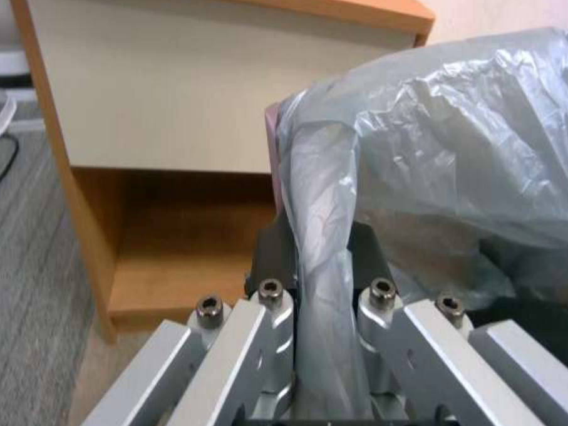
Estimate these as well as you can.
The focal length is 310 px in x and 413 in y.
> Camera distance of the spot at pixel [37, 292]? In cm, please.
About 53 centimetres.
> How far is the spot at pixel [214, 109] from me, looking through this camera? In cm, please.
About 32 centimetres.
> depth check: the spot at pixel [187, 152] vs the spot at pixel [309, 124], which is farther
The spot at pixel [187, 152].
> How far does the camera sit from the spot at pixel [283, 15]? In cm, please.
About 28 centimetres.
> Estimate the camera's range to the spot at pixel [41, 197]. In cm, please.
About 65 centimetres.
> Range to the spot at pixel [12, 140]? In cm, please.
About 73 centimetres.
